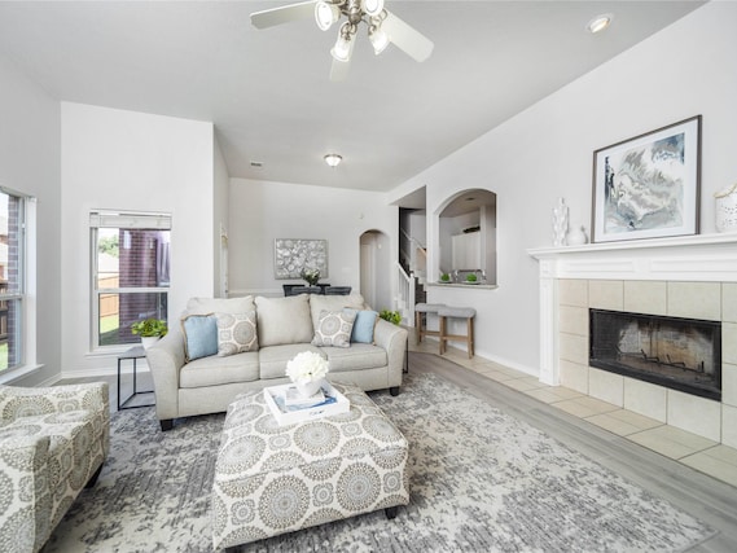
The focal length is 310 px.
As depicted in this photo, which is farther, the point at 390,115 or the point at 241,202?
the point at 241,202

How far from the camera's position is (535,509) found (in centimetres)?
160

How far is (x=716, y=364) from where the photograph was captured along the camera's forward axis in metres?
2.26

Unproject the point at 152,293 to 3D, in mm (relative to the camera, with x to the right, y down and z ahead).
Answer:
(-2619, 203, 3645)

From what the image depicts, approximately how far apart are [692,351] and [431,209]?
144 inches

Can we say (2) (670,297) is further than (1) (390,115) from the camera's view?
No

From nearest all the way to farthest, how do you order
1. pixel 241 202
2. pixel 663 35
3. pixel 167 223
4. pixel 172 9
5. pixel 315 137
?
pixel 172 9 → pixel 663 35 → pixel 167 223 → pixel 315 137 → pixel 241 202

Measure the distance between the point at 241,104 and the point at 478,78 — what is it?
8.08 ft

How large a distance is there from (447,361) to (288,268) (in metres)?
3.86

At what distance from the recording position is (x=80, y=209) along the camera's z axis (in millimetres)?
3315

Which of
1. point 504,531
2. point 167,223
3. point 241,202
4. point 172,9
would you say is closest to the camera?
point 504,531

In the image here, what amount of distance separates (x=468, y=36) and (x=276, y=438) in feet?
9.97

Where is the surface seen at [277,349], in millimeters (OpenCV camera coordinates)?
(-851, 672, 2865)

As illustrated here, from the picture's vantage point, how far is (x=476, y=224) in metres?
8.15

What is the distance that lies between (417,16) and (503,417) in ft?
10.1

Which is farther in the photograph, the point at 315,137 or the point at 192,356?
the point at 315,137

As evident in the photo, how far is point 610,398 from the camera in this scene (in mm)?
2874

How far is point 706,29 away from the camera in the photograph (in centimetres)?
231

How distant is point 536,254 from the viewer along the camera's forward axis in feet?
11.2

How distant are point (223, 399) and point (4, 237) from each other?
246cm

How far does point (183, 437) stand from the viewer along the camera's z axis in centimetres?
219

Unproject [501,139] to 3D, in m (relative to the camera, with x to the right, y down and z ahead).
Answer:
(1.63, -1.70, 3.98)

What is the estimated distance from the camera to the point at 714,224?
2.29m
